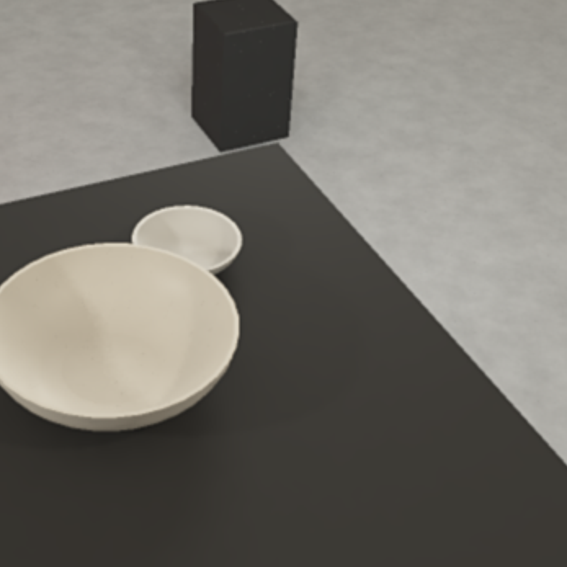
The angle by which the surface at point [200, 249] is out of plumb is 88°.
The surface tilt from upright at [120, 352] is 90°.
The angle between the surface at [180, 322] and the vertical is 56°.
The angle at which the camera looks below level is 40°.
